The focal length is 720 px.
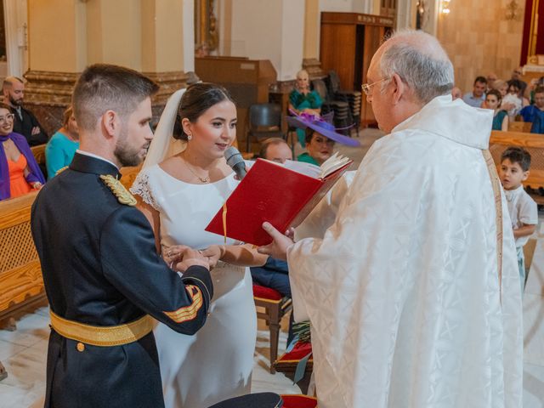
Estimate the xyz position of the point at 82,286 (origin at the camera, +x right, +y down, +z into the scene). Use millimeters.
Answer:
(-542, 234, 2055)

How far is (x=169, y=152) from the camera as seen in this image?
3.16 meters

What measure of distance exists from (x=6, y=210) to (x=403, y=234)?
3224mm

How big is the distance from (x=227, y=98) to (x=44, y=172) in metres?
4.05

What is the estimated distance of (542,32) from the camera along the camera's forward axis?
2109 cm

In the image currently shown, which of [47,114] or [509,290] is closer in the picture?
[509,290]

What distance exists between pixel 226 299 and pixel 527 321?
3.30 m

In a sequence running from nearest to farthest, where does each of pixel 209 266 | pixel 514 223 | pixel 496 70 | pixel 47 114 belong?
pixel 209 266 → pixel 514 223 → pixel 47 114 → pixel 496 70

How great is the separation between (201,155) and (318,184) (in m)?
0.75

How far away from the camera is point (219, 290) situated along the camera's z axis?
2.97m

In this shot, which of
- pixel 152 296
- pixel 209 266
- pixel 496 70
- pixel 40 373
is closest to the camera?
pixel 152 296

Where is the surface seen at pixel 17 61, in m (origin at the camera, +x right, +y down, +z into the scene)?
(-3.22, -1.80, 9.12)

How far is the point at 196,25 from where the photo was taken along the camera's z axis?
12695 mm

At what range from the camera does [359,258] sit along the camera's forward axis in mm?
2238

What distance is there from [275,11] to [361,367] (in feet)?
35.6

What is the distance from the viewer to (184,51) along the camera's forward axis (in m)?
8.55

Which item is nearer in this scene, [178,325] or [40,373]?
[178,325]

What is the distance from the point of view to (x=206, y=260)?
256cm

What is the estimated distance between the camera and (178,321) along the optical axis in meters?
2.09

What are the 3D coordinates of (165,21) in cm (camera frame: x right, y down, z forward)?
(-120, -205, 810)

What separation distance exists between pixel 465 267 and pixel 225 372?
1.15m

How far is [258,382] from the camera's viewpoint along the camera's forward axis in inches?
172

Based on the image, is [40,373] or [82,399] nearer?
[82,399]
